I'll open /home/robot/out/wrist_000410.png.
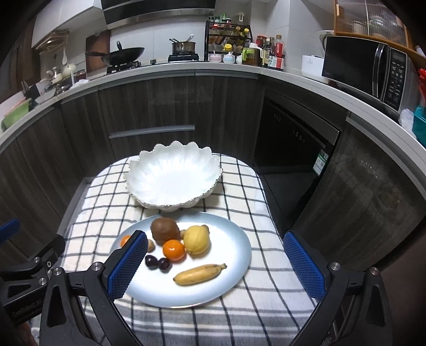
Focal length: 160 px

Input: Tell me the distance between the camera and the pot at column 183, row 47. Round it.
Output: 80cm
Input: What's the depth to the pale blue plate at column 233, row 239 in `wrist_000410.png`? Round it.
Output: 35cm
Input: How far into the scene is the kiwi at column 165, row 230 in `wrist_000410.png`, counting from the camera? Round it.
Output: 32cm
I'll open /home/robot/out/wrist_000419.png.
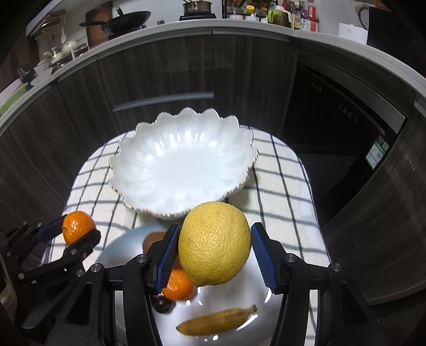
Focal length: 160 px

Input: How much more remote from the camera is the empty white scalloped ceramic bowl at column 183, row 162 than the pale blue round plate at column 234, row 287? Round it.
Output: 15cm
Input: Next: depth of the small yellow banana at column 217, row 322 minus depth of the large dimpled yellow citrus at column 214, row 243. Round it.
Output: 6cm
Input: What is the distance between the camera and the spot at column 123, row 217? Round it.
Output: 28cm
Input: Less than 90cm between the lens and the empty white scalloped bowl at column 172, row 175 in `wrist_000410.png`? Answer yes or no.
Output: Yes
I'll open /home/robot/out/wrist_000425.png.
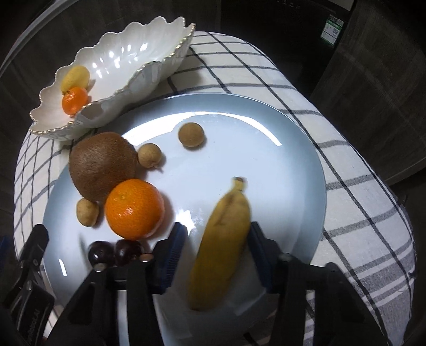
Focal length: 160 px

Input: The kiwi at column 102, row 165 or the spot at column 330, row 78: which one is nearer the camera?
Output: The kiwi at column 102, row 165
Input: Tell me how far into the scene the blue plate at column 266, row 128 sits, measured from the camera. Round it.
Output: 15cm
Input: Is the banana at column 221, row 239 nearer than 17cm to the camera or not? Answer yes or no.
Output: Yes
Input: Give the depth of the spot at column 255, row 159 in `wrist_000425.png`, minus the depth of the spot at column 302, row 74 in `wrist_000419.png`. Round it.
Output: -39cm
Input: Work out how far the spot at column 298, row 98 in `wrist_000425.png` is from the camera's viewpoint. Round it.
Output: 19cm
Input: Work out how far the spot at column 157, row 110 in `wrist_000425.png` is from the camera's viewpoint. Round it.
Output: 15cm
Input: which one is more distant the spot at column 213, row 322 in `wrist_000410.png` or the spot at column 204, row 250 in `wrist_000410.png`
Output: The spot at column 204, row 250 in `wrist_000410.png`
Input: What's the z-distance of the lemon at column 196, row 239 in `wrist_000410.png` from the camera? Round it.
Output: 30cm
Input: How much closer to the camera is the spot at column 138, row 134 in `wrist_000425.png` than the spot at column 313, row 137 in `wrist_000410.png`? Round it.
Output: 34cm
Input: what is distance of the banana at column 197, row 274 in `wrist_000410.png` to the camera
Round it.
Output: 27cm
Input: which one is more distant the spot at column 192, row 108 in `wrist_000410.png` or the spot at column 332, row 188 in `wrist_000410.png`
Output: The spot at column 192, row 108 in `wrist_000410.png`
